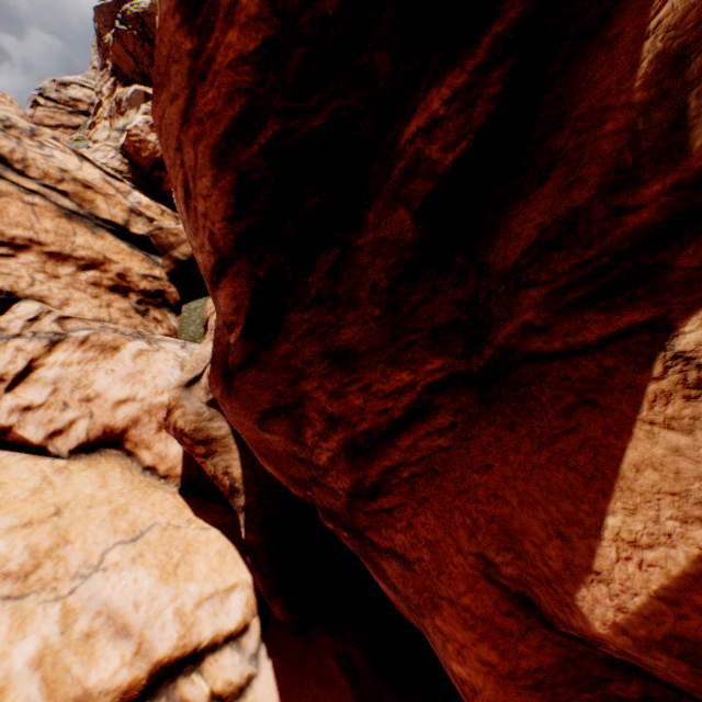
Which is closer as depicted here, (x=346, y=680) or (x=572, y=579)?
(x=572, y=579)

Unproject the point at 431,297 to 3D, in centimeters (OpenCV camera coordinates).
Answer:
(77, -51, 334)

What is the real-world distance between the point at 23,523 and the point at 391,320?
953cm

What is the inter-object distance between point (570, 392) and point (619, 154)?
140cm

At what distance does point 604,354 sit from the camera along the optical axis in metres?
2.18

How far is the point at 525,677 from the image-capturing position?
2.62 metres

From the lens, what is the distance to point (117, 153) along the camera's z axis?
30.0m

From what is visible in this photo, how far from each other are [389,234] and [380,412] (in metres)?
1.78

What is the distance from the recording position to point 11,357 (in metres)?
11.2

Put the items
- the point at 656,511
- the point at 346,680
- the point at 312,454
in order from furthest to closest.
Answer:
the point at 346,680
the point at 312,454
the point at 656,511

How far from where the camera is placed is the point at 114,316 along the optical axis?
15336 mm

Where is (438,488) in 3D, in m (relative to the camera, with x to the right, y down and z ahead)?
(0.82, 1.30, 3.32)

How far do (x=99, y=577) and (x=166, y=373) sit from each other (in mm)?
6013

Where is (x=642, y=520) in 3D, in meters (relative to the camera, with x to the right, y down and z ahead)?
(1.54, 0.90, 1.86)

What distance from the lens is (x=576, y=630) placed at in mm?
2170

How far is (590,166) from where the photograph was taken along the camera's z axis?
2045 millimetres

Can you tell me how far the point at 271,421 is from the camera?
16.4 ft

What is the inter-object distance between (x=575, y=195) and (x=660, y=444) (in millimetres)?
1484

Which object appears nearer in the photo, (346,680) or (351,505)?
(351,505)

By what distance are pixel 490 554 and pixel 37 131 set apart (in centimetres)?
2806

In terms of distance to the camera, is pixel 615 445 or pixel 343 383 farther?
pixel 343 383

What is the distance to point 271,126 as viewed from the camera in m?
3.31

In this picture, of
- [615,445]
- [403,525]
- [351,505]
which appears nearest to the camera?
[615,445]
